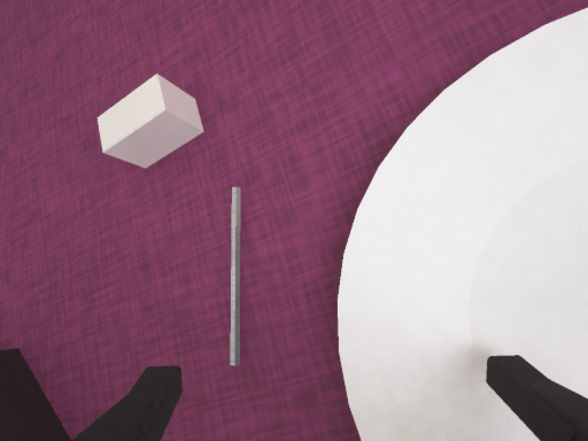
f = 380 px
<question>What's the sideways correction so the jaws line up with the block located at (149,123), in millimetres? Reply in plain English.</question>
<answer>I need to move sideways to line up with the block located at (149,123), and the move is 78 mm to the left.</answer>
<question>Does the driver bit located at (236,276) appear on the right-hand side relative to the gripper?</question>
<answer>no</answer>
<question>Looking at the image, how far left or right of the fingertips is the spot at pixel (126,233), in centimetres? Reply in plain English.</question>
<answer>Seen from the wrist camera, the spot at pixel (126,233) is offset from the fingertips by 10.3 cm to the left.</answer>
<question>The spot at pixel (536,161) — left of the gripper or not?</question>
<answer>no</answer>
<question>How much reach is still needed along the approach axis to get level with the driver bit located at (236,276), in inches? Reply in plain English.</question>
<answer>The forward distance from the fingertips along the tool axis to the driver bit located at (236,276) is 2.5 in.</answer>
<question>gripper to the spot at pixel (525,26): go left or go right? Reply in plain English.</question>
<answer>The side of the gripper that the spot at pixel (525,26) is on is the right.</answer>
